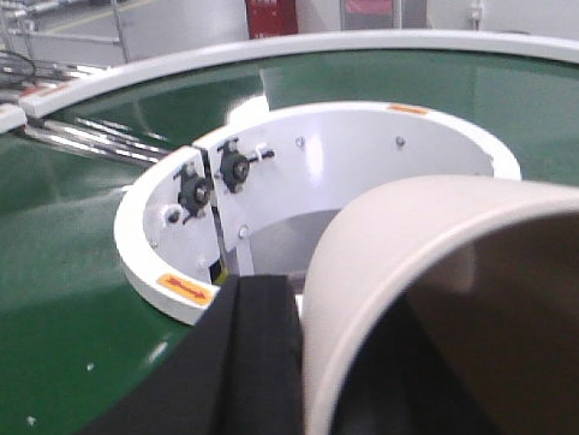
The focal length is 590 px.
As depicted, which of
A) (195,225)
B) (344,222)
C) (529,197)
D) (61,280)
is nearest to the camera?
(529,197)

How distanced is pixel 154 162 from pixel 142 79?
46.3 centimetres

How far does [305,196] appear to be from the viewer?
1.190 m

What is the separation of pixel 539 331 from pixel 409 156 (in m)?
0.963

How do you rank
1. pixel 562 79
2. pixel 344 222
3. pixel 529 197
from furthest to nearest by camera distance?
pixel 562 79 → pixel 344 222 → pixel 529 197

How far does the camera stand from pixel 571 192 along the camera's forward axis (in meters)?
0.096

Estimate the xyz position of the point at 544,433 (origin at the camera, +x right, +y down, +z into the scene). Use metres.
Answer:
(0.064, 0.053, 0.152)

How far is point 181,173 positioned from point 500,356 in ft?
2.832

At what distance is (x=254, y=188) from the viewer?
1141 millimetres

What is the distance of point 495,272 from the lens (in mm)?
170

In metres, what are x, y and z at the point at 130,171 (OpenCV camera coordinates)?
(-0.285, -0.084, 1.071)

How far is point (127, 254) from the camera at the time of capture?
77.1cm

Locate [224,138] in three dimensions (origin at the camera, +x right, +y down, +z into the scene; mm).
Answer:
(-118, -142, 1067)

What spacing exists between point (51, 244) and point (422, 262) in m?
0.870

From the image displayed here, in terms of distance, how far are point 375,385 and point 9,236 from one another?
93.0 centimetres

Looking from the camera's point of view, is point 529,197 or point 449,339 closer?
point 529,197

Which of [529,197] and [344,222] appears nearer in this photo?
[529,197]

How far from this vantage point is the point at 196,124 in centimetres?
122.6

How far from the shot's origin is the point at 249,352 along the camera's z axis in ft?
0.332

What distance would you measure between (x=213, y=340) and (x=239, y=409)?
0.051 ft

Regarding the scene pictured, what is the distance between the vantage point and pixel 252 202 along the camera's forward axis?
1151 millimetres

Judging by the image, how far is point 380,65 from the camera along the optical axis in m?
1.439

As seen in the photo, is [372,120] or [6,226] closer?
[6,226]
